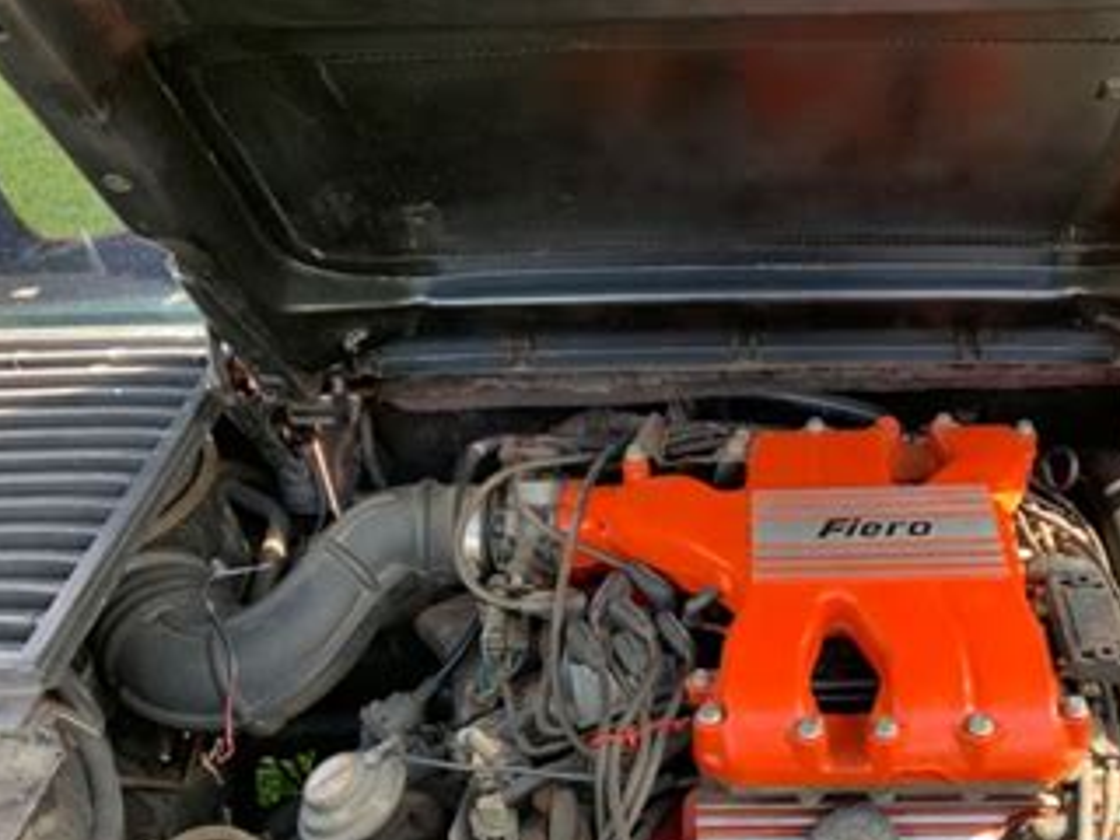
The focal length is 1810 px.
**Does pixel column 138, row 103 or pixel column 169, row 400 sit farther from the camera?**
pixel column 169, row 400

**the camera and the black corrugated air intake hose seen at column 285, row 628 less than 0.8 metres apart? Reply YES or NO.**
NO

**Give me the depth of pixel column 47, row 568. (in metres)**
1.50 metres

